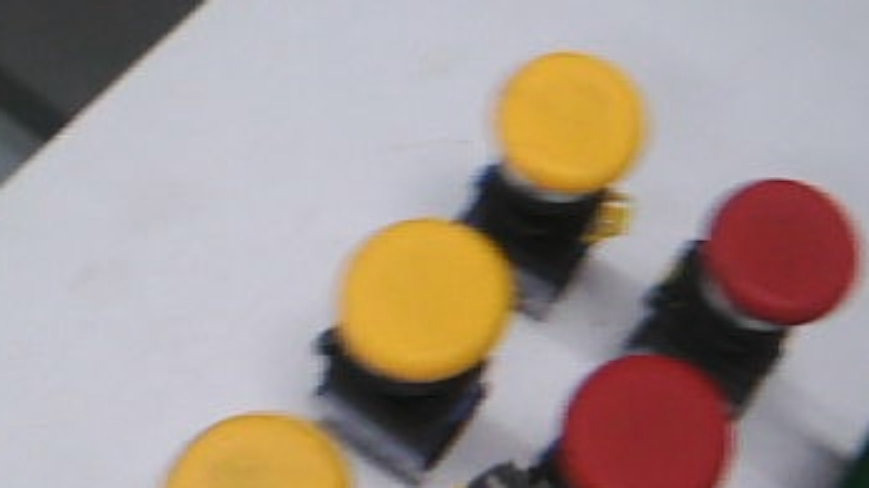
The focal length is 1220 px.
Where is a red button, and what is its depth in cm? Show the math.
Location: (782, 244)
Opposite edges: (720, 211), (845, 294)
Size in the image = √((845 − 720)² + (294 − 211)²) = 150 px
Real size ≈ 3.4 cm
Depth = focal length × real size / size in the image = 1220 × 3.4 / 150 = 27.7 cm
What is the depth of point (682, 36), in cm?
40.0
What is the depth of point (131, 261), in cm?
33.6
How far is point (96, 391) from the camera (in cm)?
32.1
